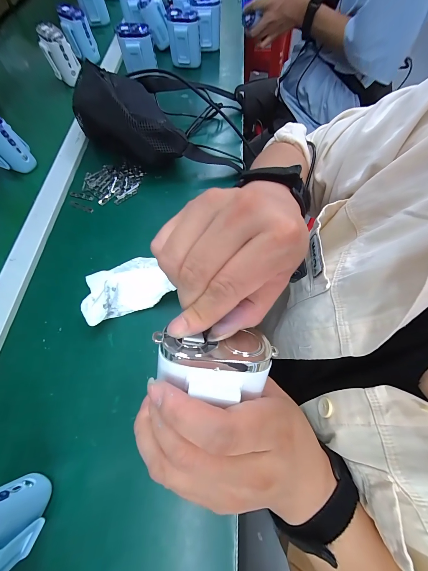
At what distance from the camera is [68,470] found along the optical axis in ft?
0.775

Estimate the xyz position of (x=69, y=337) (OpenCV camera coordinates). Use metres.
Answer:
(-0.183, 0.066, 0.289)

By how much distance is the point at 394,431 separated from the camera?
15.1 cm

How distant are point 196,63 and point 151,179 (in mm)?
367

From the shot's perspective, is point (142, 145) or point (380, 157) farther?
point (142, 145)

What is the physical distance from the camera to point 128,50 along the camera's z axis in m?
0.468

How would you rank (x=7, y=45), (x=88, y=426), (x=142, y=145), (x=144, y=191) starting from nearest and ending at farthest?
1. (x=88, y=426)
2. (x=142, y=145)
3. (x=144, y=191)
4. (x=7, y=45)

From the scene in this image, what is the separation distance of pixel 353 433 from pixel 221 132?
528mm

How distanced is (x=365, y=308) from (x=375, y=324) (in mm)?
13

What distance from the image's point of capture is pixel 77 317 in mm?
298

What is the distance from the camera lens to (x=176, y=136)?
353 mm

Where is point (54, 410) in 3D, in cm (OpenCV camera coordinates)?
(-17.9, 14.1, 25.6)

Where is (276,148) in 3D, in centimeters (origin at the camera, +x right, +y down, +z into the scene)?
(7.7, -16.9, 28.1)

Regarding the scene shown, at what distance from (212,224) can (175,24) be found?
2.035 ft

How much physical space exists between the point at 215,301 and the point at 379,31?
2.207 feet

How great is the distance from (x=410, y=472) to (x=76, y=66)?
2.667 feet

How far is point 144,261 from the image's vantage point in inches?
12.37

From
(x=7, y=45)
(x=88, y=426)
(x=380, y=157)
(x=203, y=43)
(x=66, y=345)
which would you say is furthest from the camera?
(x=7, y=45)

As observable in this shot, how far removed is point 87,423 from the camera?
25.1cm

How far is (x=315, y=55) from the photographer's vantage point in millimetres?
595

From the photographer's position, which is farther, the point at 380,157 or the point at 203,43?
the point at 203,43

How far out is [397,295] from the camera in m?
0.167

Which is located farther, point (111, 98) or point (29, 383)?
point (111, 98)
